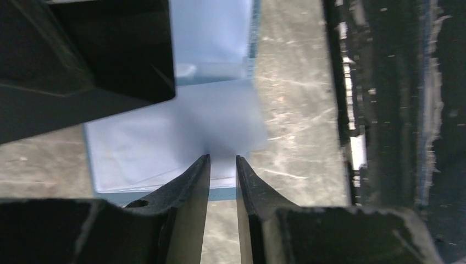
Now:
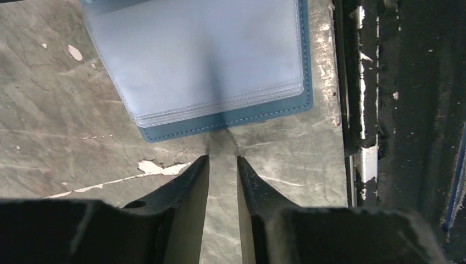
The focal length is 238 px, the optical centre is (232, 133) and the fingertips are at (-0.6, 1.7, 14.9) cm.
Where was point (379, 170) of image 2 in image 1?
[367, 157]
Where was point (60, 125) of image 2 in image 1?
[76, 131]
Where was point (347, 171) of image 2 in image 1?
[342, 161]
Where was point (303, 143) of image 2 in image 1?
[306, 137]
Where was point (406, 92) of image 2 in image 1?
[379, 88]
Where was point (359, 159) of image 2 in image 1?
[349, 149]
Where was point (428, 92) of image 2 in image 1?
[393, 88]
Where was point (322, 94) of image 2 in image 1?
[318, 92]
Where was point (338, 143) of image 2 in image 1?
[334, 135]
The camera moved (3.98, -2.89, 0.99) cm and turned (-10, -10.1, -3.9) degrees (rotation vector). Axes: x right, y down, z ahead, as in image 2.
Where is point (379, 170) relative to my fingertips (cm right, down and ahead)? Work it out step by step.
Match in image 1: (367, 157)
Lens distortion: small
With the camera's turn undone = (367, 157) rotated by (10, 10.1, 3.9) degrees = (427, 127)
Disparity in x = 427 - 379 = 48 px
Pixels from centre = 427 - 232 = 195 px
Depth = (focal length * move right - pixels from centre * move ahead) / disparity = (238 * 3.98 - 195 * 0.99) / 48 = (947.24 - 193.05) / 48 = 754.19 / 48 = 15.7 cm
Right of the camera: about 9.9 cm
Down from the camera: about 2.4 cm
Offset = (right, down, depth) - fingertips = (9.9, 2.4, 15.7) - (-0.6, 1.7, 14.9) = (10.5, 0.7, 0.8) cm
Between the fingers? no
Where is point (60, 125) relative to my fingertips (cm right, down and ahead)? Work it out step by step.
Match in image 1: (76, 131)
Lens distortion: small
With the camera's turn undone = (76, 131) rotated by (10, 10.1, 3.9) degrees = (130, 82)
Disparity in x = 130 - 60 = 70 px
Pixels from centre = 130 - 232 = -102 px
Depth = (focal length * move right - pixels from centre * move ahead) / disparity = (238 * 3.98 - (-102) * 0.99) / 70 = (947.24 - (-100.98)) / 70 = 1048.22 / 70 = 15.0 cm
Right of the camera: about -11.0 cm
Down from the camera: about -0.5 cm
Offset = (right, down, depth) - fingertips = (-11.0, -0.5, 15.0) - (-0.6, 1.7, 14.9) = (-10.4, -2.2, 0.1) cm
Between the fingers? no
